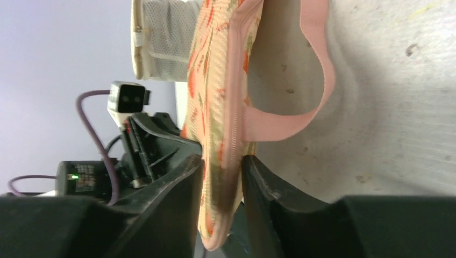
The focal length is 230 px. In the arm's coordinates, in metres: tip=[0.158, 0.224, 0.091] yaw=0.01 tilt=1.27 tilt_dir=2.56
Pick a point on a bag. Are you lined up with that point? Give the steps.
Bag: at (227, 124)
Spot straight below the gripper: (326, 140)
Error right in the picture ≈ 0.009 m (measured in the arm's xy plane; from this camera angle, the point appears left of the landing spot)
Error up in the picture ≈ 0.024 m
Picture right, in the arm's axes = (cos(yaw), sin(yaw)) = (cos(0.01), sin(0.01)) = (1.000, 0.010)
Picture up, in the arm's axes = (-sin(yaw), cos(yaw)) = (-0.010, 1.000)
Move = error right * picture right + error up * picture up = 0.009 * (1.000, 0.010) + 0.024 * (-0.010, 1.000) = (0.009, 0.024) m
Target = tip + move = (0.158, 0.224) + (0.009, 0.024) = (0.167, 0.248) m
Length of the move = sqrt(0.009^2 + 0.024^2) = 0.026 m
Lined up (within 0.02 m)? 0.026 >= 0.02, so no
